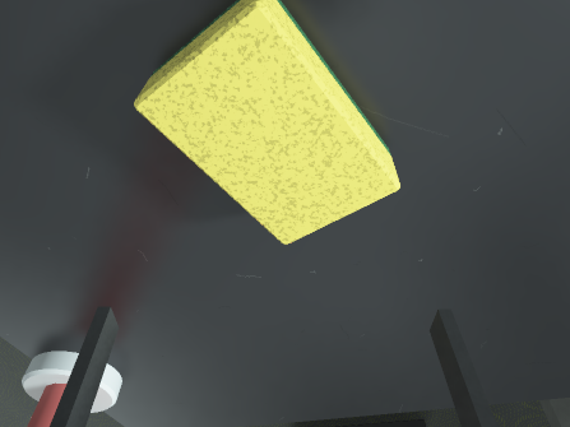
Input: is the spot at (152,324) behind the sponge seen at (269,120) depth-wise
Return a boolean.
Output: true
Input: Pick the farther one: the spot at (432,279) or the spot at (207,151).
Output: spot at (432,279)
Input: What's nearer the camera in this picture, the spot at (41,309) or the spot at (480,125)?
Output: spot at (480,125)
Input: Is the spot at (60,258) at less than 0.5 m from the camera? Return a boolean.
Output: true
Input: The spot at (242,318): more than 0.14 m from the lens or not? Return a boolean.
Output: true
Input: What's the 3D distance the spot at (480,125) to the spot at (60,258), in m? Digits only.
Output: 0.287
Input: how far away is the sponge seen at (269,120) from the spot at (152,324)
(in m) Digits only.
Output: 0.246
